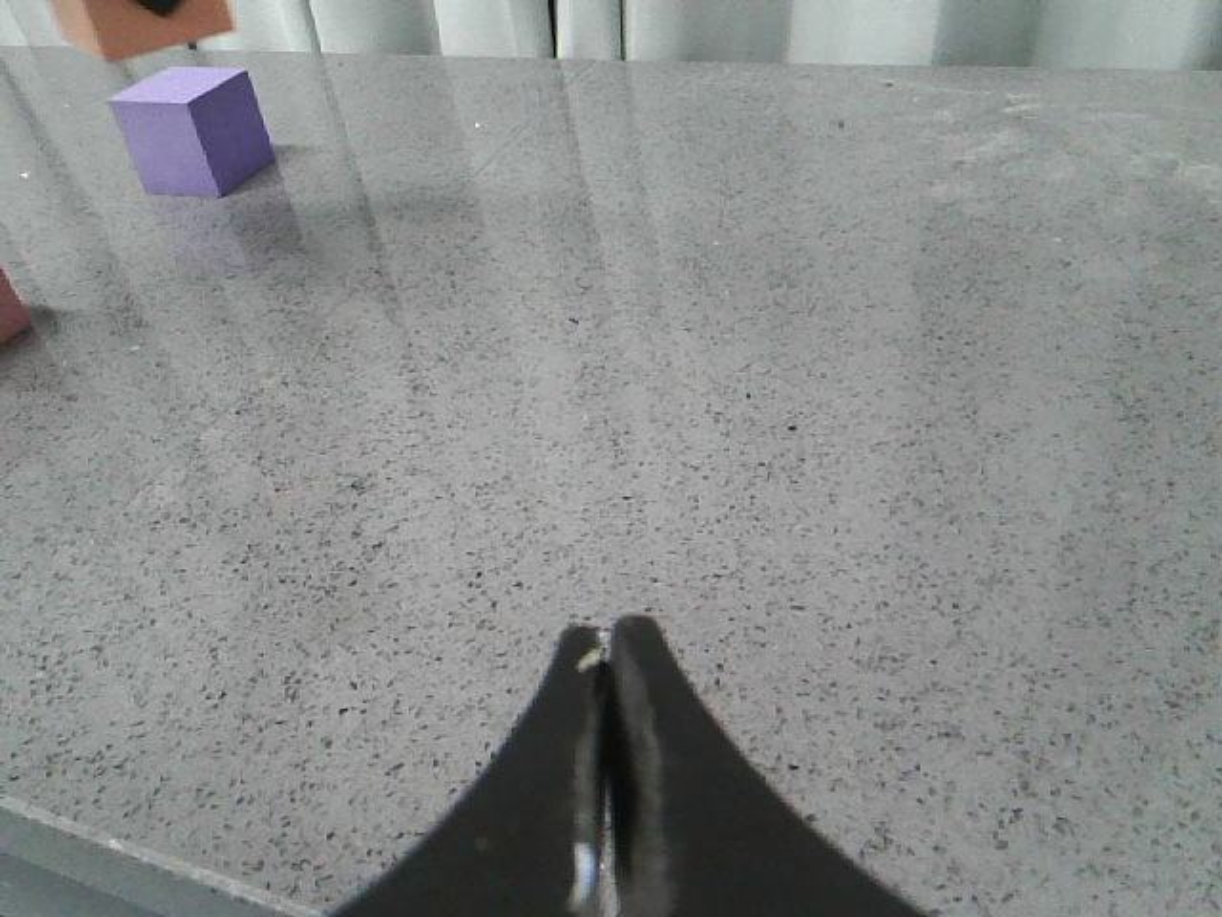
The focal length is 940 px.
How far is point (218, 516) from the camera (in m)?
0.356
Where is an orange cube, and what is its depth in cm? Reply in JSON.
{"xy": [117, 29], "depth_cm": 41.8}
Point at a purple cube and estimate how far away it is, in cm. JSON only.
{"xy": [188, 119], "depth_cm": 56.0}
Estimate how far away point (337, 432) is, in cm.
39.0
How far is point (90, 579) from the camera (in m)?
0.335
